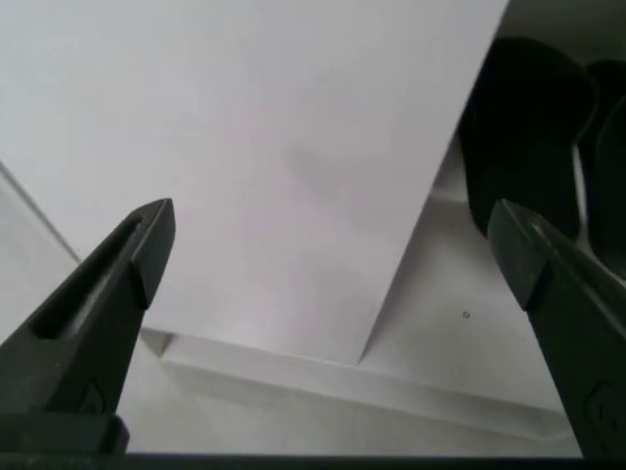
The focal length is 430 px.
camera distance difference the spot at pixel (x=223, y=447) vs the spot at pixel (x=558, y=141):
8.7 inches
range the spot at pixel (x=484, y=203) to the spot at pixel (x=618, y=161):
3.6 inches
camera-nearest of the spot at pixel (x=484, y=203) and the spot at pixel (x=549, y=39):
The spot at pixel (x=484, y=203)
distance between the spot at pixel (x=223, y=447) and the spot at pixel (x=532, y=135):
18.8 inches
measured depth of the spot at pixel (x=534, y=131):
12.1 inches
